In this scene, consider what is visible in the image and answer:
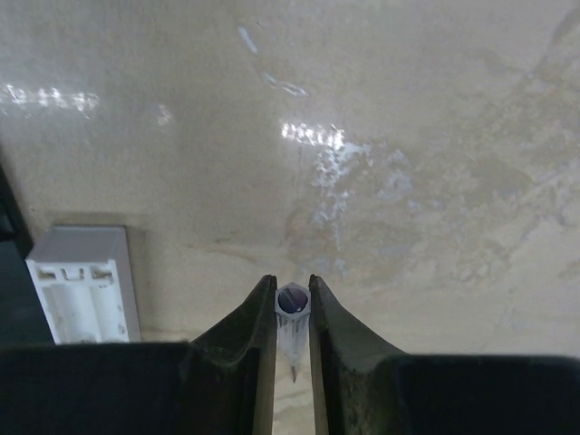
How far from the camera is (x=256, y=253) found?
0.564ft

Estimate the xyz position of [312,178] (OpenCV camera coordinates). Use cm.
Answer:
(0.6, -1.9, 15.3)

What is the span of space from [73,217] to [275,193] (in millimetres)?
83

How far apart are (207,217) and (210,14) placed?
0.078 metres

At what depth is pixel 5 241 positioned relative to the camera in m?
0.131

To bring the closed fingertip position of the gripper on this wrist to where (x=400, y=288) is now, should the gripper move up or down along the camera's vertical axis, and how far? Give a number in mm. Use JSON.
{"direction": "down", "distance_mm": 20}

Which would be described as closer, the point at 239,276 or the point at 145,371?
the point at 145,371

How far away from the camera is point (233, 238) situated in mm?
164

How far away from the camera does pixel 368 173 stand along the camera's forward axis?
0.156 meters

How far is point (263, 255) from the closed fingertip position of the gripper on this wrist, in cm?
2.8

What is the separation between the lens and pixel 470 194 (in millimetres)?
174

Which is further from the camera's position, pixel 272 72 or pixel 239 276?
pixel 239 276

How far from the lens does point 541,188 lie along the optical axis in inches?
7.08

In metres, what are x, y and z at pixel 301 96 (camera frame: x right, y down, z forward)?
(0.002, -0.046, 0.130)

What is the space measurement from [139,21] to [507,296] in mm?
251

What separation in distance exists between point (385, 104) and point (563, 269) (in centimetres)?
17.9

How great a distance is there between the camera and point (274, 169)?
0.480 ft

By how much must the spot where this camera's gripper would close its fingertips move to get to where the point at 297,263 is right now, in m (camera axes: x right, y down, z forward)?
(0.002, 0.002, 0.031)

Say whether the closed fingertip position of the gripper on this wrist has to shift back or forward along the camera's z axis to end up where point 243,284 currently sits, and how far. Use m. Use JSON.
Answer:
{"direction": "forward", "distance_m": 0.033}

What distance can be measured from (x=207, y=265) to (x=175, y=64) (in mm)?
90

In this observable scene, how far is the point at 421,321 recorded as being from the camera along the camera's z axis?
23.1cm

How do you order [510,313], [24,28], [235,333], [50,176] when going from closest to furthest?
[235,333] < [24,28] < [50,176] < [510,313]

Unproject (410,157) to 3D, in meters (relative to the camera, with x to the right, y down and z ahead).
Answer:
(0.049, -0.029, 0.155)

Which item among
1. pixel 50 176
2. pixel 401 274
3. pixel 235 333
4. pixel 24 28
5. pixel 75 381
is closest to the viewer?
pixel 75 381

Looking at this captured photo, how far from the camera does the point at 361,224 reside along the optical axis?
173 mm

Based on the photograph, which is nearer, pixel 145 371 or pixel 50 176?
pixel 145 371

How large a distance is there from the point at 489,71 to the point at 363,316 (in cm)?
11.3
